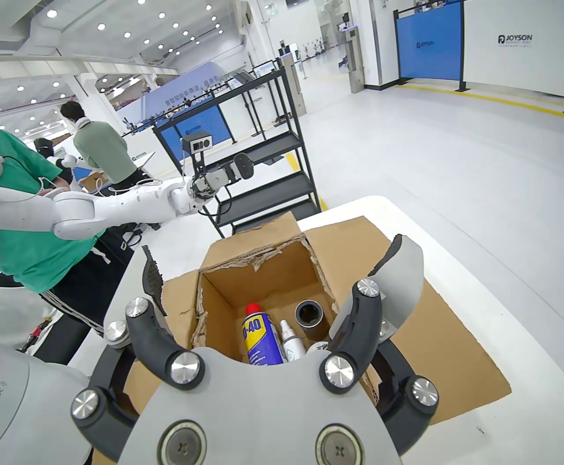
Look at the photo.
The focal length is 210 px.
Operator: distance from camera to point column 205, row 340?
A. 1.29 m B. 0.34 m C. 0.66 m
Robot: B
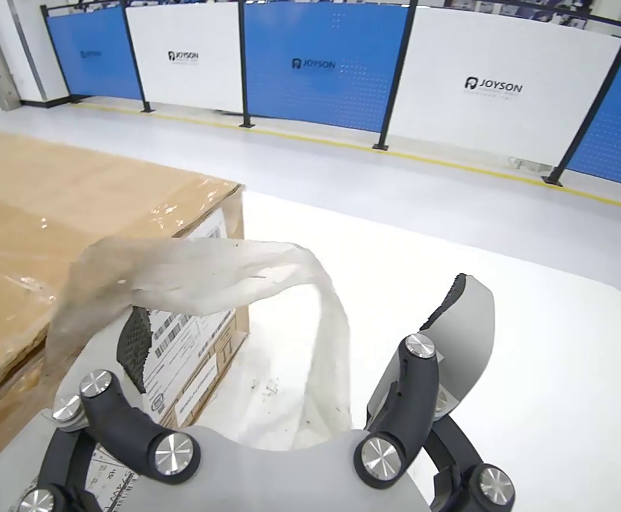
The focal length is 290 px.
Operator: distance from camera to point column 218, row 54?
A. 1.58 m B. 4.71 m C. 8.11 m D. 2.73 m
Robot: D
